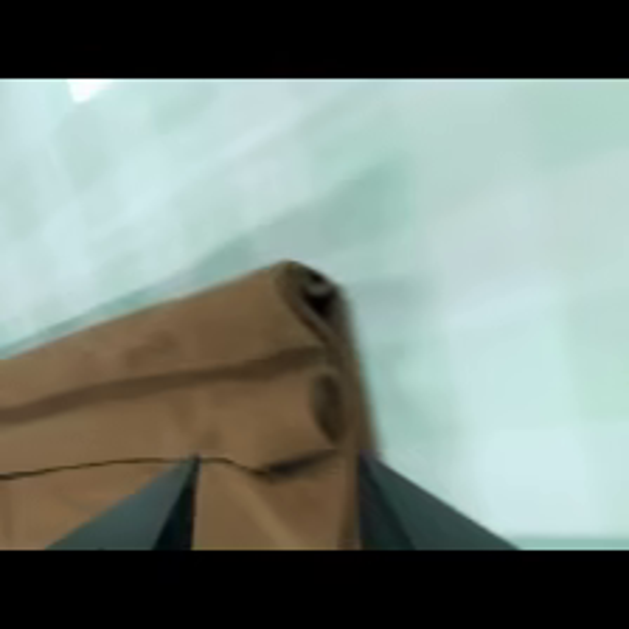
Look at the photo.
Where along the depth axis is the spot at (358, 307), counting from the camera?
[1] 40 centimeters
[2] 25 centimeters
[2] 25 centimeters
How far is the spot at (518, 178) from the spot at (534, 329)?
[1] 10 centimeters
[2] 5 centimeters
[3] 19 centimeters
[2] 5 centimeters
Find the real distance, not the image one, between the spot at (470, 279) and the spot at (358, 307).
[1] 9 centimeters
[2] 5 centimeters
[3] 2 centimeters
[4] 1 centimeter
[2] 5 centimeters
